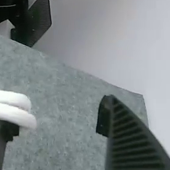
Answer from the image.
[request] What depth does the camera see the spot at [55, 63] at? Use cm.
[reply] 53.4 cm
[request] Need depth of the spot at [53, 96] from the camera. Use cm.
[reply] 48.5 cm
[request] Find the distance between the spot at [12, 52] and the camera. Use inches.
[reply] 18.8 in
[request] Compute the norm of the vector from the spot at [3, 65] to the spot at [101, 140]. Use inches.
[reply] 8.4 in
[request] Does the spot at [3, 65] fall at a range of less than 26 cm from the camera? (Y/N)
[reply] N
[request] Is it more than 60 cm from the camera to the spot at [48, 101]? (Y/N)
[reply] N
